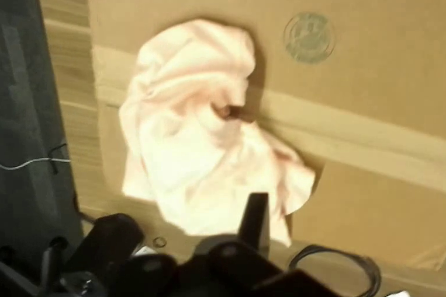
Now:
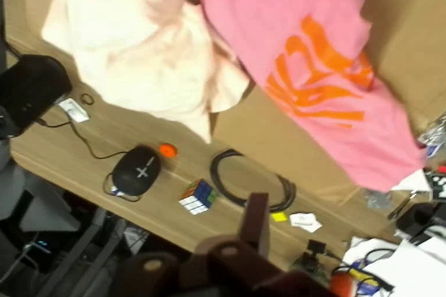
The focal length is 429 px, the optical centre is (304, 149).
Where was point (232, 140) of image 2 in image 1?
[311, 236]
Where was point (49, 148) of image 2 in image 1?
out of view
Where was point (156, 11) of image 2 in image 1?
[220, 138]
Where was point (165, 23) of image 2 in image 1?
[229, 146]
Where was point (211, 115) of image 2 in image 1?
[287, 217]
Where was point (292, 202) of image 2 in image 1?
[380, 285]
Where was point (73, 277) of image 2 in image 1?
out of view
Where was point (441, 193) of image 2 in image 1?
out of view
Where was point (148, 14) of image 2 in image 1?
[214, 142]
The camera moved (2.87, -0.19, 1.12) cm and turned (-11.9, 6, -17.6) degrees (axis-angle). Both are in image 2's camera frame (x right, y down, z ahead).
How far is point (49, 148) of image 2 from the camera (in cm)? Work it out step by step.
In image 1: out of view, so can't triangulate
Estimated depth ≈ 117.8 cm
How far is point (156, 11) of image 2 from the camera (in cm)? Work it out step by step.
In image 1: (220, 138)
Lens distortion: small
With the camera's turn undone = (220, 138) rotated by (11.9, -6, 17.6) degrees = (191, 13)
Shift in x = 191 - 156 = 35 px
Pixels from centre = 191 - 304 = -113 px
Depth = (focal length * move right - pixels from centre * move ahead) / shift = (429 * 2.87 - (-113) * 1.12) / 35 = (1231.23 - (-126.56)) / 35 = 1357.79 / 35 = 38.8 cm
